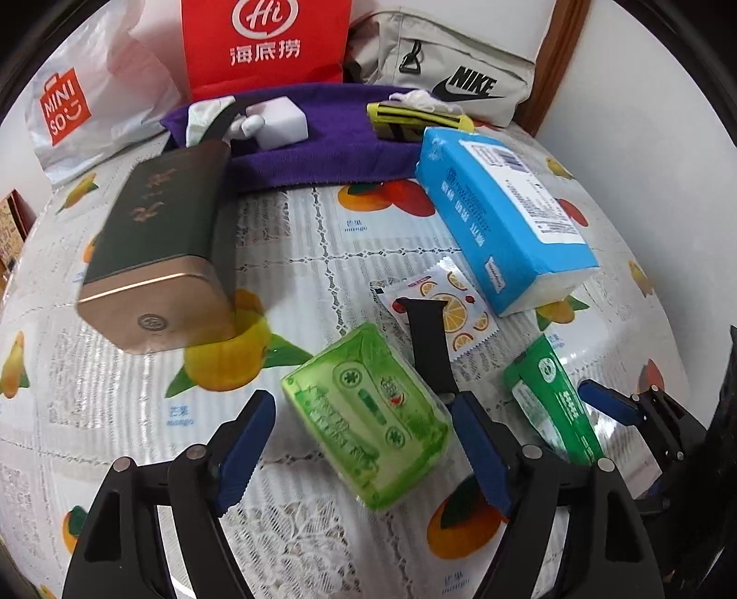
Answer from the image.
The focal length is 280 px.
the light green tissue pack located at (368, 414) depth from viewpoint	11.3 cm
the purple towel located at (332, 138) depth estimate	25.6 cm
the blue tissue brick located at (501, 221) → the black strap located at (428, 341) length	8.6 cm
